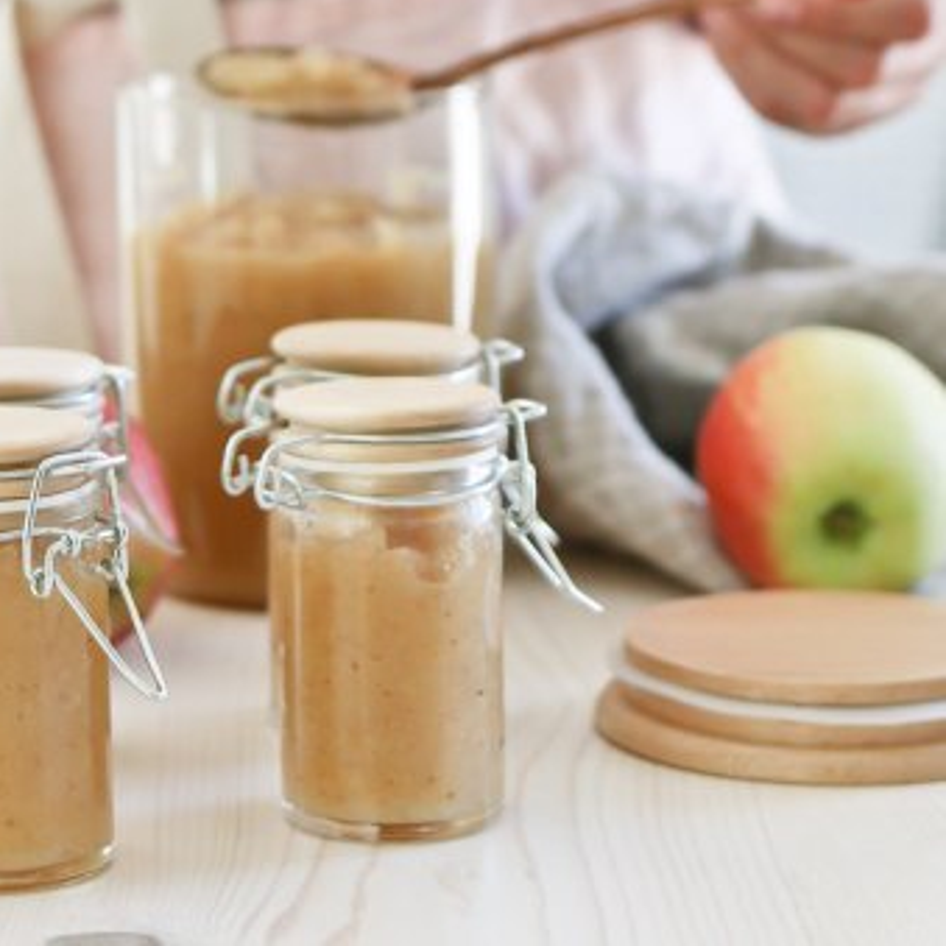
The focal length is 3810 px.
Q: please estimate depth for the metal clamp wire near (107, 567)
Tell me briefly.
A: Roughly 79 centimeters from the viewpoint.
